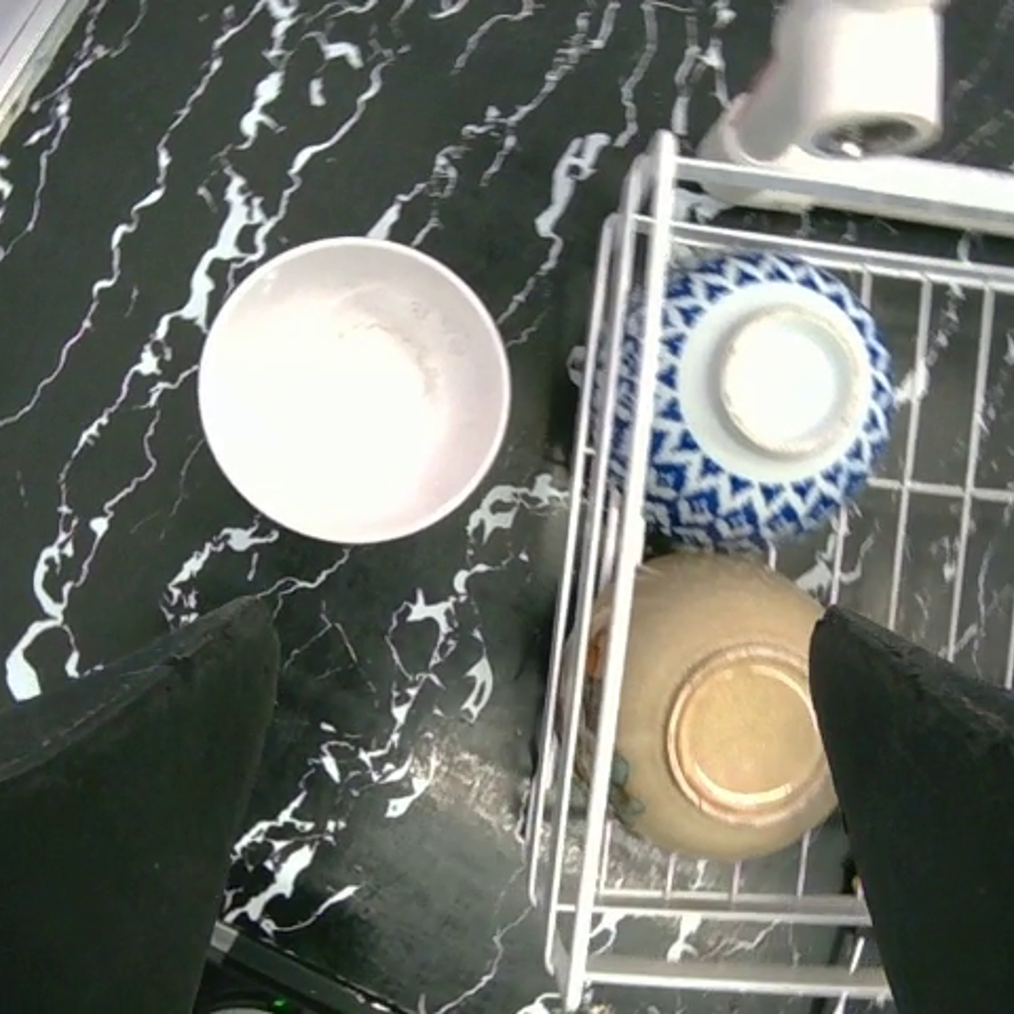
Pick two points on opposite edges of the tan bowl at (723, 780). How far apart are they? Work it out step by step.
Real size: about 10.2 cm
Edge pixels: (717, 858), (747, 560)
Size in pixels = sqrt((747 - 717)^2 + (858 - 560)^2) = 300 px
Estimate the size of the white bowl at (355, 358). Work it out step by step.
Real size: about 11.0 cm
Edge pixels: (246, 282), (464, 500)
Size in pixels = sqrt((464 - 246)^2 + (500 - 282)^2) = 308 px
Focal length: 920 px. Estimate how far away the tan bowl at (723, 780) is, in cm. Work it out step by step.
Distance from the camera = focal length * real size / size in pixels = 920 * 10.2 / 300 = 31.3 cm
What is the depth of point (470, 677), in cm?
38.8
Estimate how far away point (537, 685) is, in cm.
39.2
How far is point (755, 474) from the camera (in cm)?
30.7
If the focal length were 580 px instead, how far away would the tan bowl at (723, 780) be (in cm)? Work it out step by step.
Distance from the camera = focal length * real size / size in pixels = 580 * 10.2 / 300 = 19.7 cm
